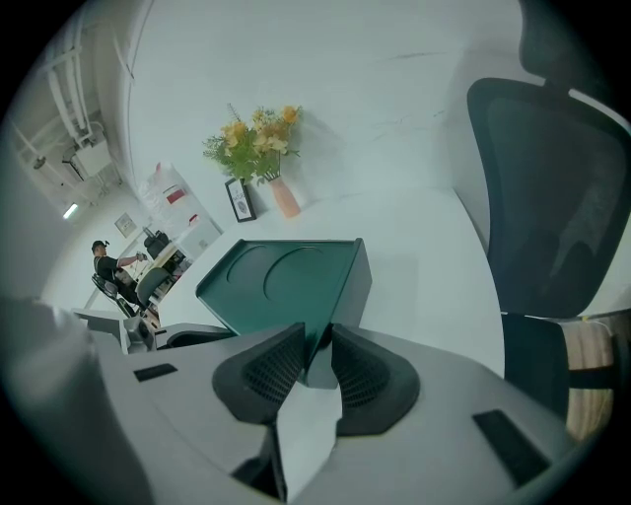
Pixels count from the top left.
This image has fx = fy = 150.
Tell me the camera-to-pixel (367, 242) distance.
Maybe 0.27 m.
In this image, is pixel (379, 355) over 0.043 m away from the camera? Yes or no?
yes
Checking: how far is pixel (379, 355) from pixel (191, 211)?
Roughly 1.28 m.
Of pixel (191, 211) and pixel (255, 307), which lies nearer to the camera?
Pixel (255, 307) is nearer the lens.
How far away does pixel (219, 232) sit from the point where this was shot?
Pixel (219, 232) sits about 1.03 m away.
